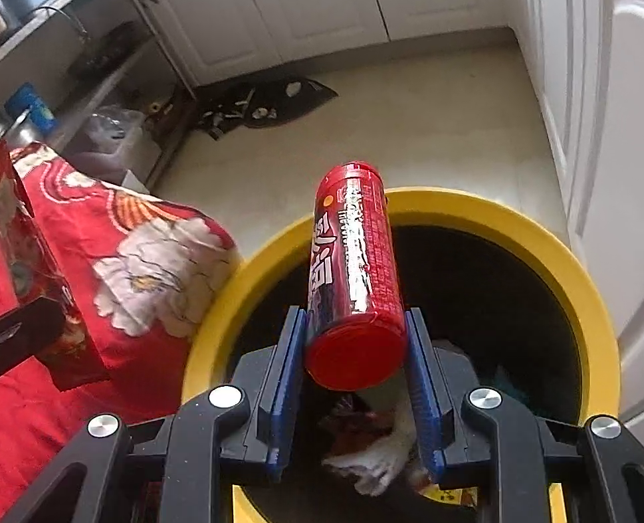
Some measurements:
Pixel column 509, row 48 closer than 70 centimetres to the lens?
no
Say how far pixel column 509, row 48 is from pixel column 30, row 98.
1626 millimetres
